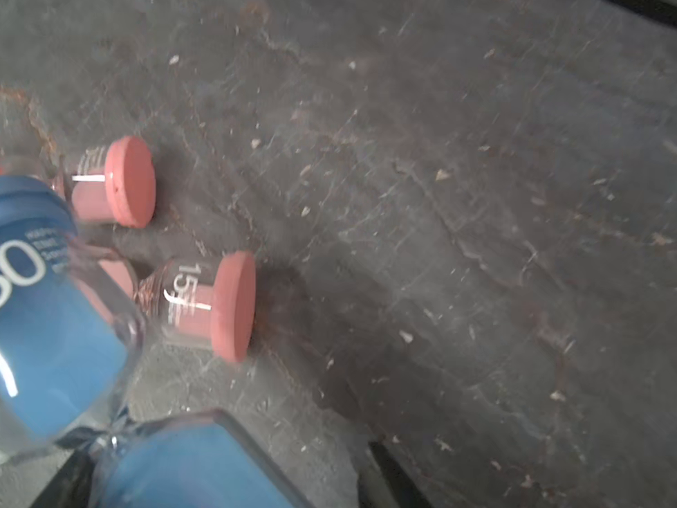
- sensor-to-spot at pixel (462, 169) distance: 0.242 m.
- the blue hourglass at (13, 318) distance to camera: 0.073 m.
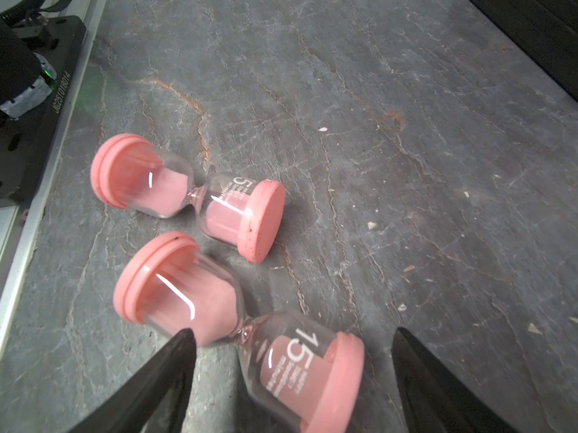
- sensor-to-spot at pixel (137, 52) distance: 0.236 m.
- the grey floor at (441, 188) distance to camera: 0.162 m.
